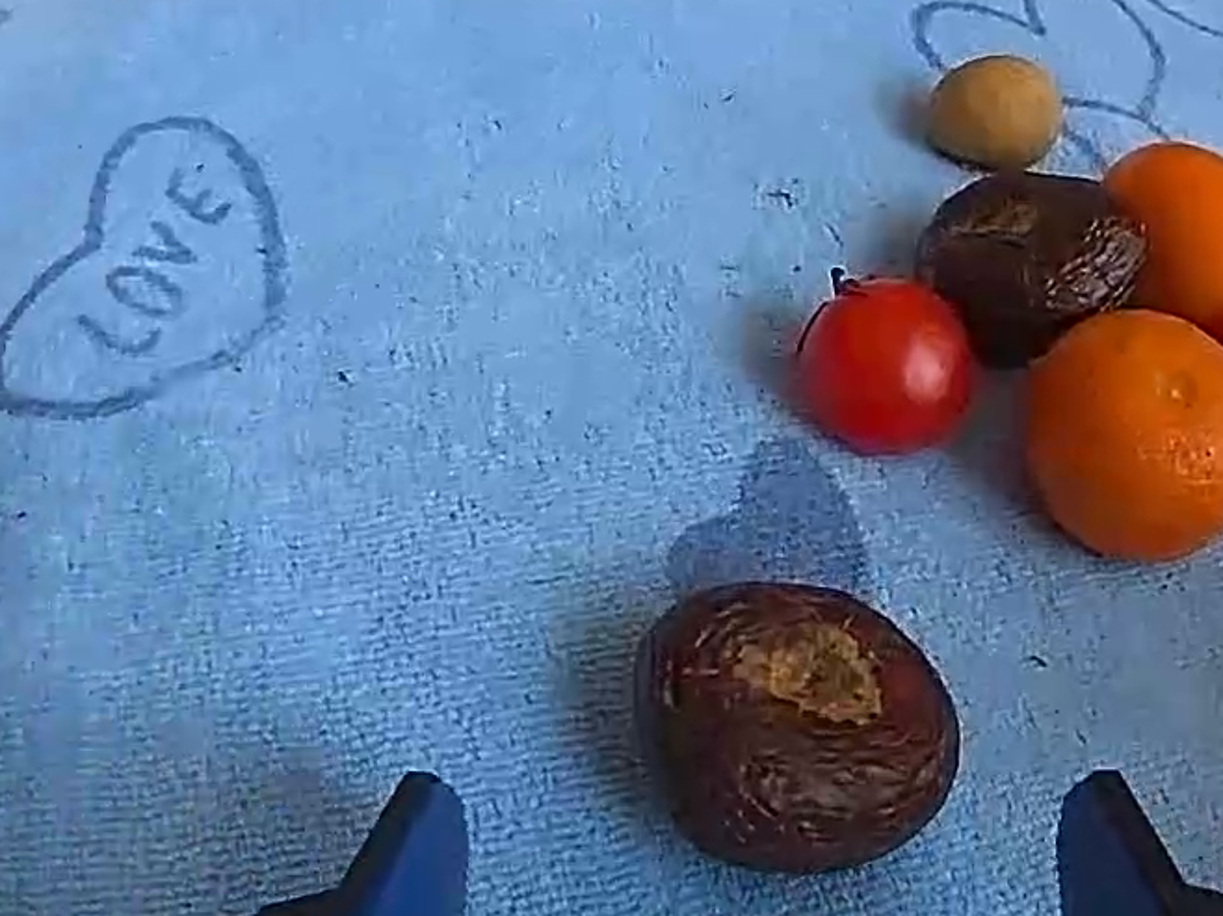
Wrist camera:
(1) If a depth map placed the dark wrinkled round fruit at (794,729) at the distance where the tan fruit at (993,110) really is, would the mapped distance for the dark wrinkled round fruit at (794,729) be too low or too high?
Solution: too high
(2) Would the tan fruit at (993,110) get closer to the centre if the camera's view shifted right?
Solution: yes
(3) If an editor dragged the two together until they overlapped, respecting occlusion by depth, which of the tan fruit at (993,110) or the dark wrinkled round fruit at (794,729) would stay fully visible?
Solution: the dark wrinkled round fruit
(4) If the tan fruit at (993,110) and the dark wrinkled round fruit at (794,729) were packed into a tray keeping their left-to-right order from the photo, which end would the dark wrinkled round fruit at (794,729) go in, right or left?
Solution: left
